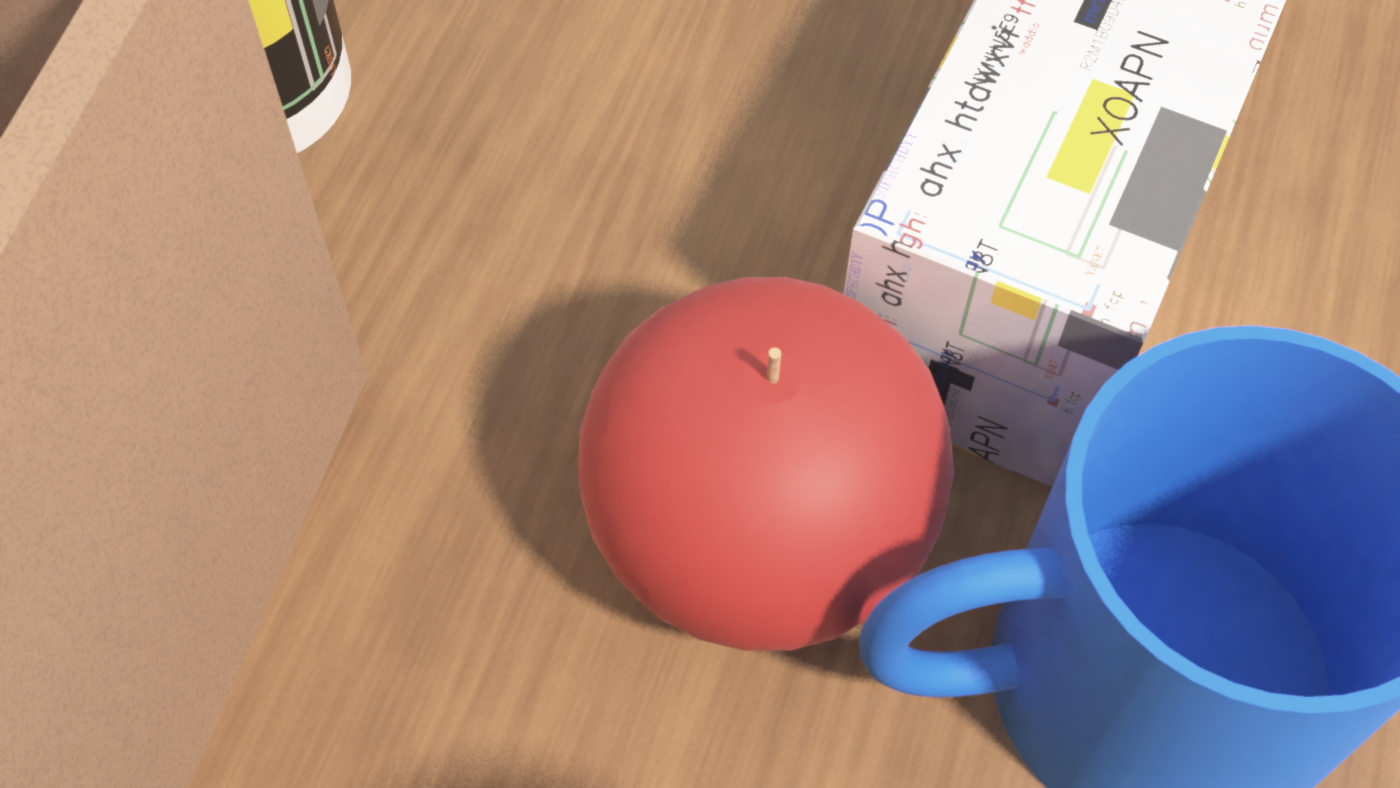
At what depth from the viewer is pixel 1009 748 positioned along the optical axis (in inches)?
15.87

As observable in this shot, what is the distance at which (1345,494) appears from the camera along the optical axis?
37.7cm

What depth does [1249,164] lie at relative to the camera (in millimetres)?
484

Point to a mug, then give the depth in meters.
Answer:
(1209, 557), 0.422 meters

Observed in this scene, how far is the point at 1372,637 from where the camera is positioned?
381 mm

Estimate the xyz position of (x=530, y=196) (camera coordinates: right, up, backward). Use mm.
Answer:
(-46, 54, -477)

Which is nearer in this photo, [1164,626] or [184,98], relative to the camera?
[184,98]

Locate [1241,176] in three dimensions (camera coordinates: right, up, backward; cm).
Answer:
(14.9, 6.0, -48.2)

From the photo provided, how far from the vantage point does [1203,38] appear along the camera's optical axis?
0.408 meters

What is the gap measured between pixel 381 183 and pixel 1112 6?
19.9 cm

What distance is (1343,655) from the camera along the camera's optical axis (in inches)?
15.67

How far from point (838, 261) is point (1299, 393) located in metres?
0.141

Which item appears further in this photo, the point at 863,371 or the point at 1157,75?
the point at 1157,75

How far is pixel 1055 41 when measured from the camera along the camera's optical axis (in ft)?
1.335

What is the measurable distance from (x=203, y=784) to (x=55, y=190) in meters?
0.172

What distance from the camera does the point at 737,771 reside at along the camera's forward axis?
400 mm

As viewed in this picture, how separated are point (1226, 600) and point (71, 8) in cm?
28.6

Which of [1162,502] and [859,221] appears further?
[1162,502]
